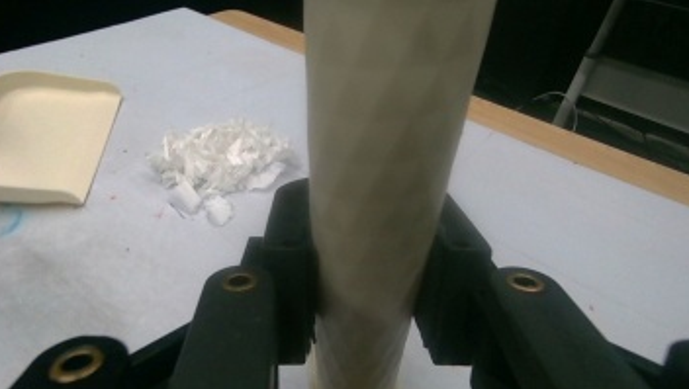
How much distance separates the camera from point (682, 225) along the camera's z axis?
352mm

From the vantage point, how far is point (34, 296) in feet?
0.802

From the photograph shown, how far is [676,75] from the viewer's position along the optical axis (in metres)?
1.357

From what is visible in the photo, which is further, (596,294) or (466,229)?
(596,294)

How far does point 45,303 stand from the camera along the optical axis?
0.241 metres

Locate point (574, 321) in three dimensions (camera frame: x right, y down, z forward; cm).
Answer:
(3.3, 1.9, 6.3)

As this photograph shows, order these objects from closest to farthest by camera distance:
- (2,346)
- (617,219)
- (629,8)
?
(2,346), (617,219), (629,8)

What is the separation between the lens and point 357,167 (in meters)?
0.062

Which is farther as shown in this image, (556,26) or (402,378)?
(556,26)

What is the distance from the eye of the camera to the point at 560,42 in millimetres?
1563

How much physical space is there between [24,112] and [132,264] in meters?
0.215

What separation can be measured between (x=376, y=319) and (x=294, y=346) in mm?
17

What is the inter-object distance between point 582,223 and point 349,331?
314 mm

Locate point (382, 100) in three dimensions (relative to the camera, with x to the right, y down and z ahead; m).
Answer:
(0.005, -0.012, 0.055)

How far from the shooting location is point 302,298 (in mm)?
79

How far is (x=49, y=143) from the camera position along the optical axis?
0.344 m

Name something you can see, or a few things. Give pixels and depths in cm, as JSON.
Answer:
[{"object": "scraps", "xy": [216, 159], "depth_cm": 35.8}, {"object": "dustpan", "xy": [20, 133], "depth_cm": 34.4}]
